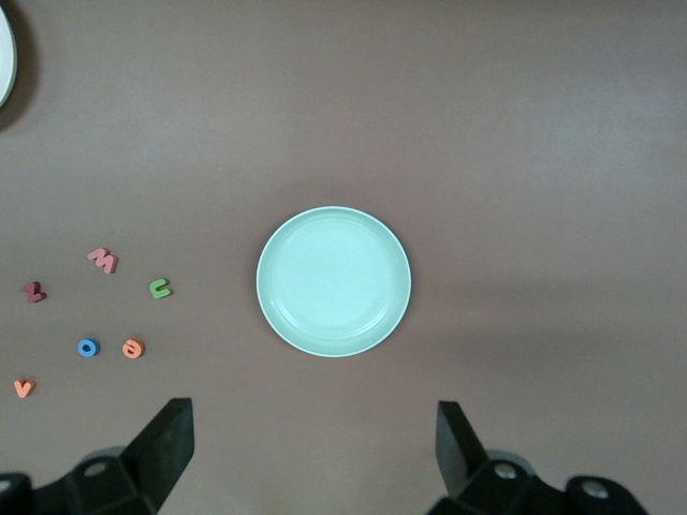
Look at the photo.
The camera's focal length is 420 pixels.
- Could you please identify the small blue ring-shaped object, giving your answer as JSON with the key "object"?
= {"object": "letter O"}
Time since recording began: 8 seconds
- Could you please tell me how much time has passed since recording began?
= 8 seconds
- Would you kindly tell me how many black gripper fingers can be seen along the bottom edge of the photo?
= There are two black gripper fingers.
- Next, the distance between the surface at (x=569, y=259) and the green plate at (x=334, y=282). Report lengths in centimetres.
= 31.7
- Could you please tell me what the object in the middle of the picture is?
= It is a round mint-green plate.
